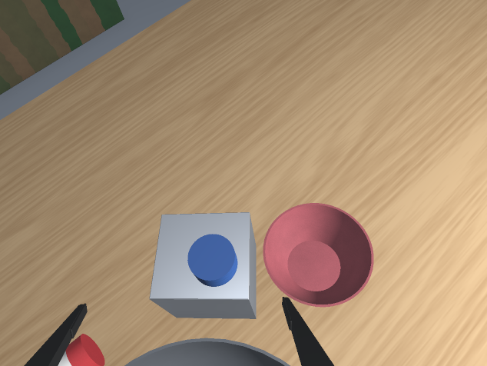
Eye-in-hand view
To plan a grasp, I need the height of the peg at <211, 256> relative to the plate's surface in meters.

0.016 meters

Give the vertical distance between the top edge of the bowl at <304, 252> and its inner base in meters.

0.036 meters

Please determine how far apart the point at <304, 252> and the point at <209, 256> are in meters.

0.114 meters

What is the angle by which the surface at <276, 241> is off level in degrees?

63 degrees

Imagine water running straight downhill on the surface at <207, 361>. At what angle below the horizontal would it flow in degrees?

65 degrees

